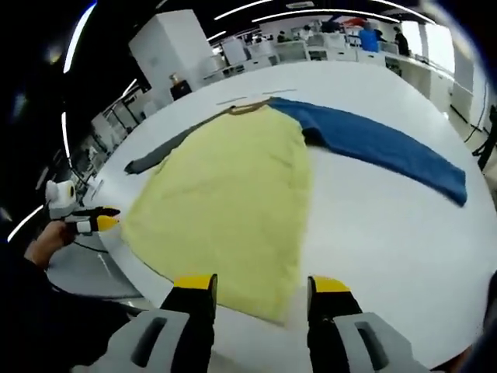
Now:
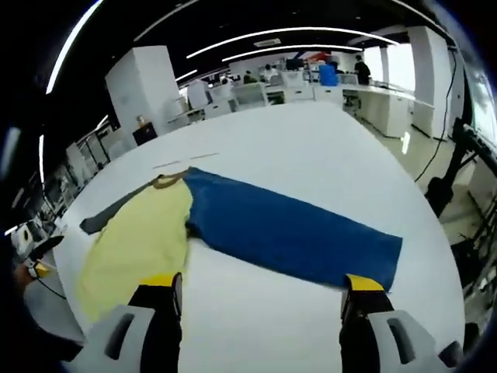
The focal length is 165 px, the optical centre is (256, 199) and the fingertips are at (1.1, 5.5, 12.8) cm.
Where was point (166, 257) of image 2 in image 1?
[280, 163]
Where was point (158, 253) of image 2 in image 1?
[267, 162]
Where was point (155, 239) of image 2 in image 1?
[255, 151]
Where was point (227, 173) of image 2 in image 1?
[318, 104]
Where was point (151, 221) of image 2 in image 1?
[242, 138]
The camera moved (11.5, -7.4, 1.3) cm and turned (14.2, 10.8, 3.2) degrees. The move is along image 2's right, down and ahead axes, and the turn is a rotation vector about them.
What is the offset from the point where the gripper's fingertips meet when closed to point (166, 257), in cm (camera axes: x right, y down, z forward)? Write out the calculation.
Same point in image 1: (280, 163)
Lens distortion: too large to triangulate
Estimated depth ≈ 19.5 cm
Right of the camera ≈ -12.6 cm
Down from the camera ≈ 8.1 cm
Offset = (right, down, depth) - fingertips = (-12.6, 8.1, 19.5) - (1.1, 5.5, 12.8) = (-13.7, 2.6, 6.7) cm
If I closed now, would that point be between the fingertips? no
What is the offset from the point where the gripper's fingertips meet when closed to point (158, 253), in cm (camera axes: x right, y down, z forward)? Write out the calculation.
Same point in image 1: (267, 162)
Lens distortion: too large to triangulate
Estimated depth ≈ 20.3 cm
Right of the camera ≈ -14.5 cm
Down from the camera ≈ 8.0 cm
Offset = (right, down, depth) - fingertips = (-14.5, 8.0, 20.3) - (1.1, 5.5, 12.8) = (-15.6, 2.5, 7.5) cm
If I closed now, would that point be between the fingertips? no
